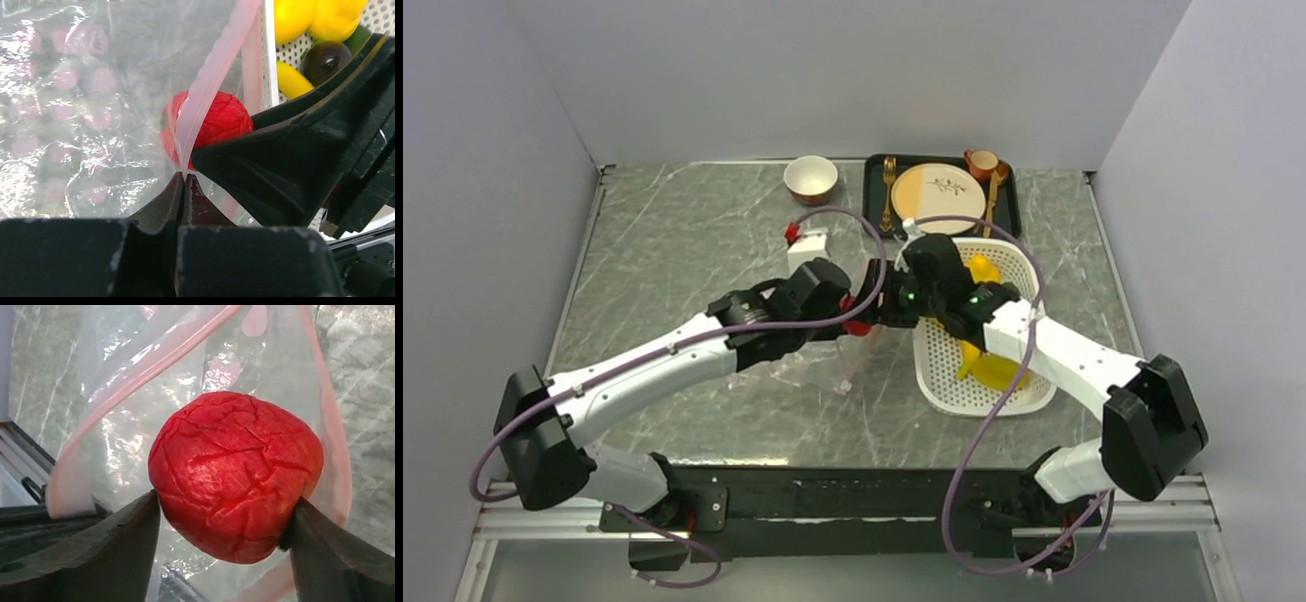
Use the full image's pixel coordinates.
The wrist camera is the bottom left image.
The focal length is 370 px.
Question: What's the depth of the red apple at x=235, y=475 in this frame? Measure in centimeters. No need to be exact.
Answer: Approximately 12 centimeters

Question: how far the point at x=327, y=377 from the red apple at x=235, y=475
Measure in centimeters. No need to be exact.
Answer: Approximately 17 centimeters

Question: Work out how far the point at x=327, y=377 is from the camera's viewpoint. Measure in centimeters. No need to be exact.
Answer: Approximately 25 centimeters

